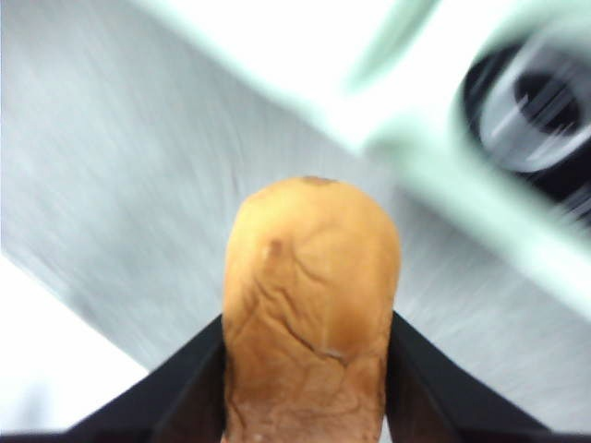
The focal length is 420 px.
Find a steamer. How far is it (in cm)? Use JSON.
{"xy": [530, 110], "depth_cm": 13.0}
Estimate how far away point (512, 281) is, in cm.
21.0
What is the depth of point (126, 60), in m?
0.242
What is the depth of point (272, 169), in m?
0.232
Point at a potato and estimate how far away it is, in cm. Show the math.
Position in the image: (309, 296)
Edges: (222, 307), (392, 315)
Size in the image = sqrt((392 - 222)^2 + (315 - 307)^2) = 170 px
True size ≈ 4.0 cm
Depth = focal length * true size / size in the image = 420 * 4.0 / 170 = 9.9 cm
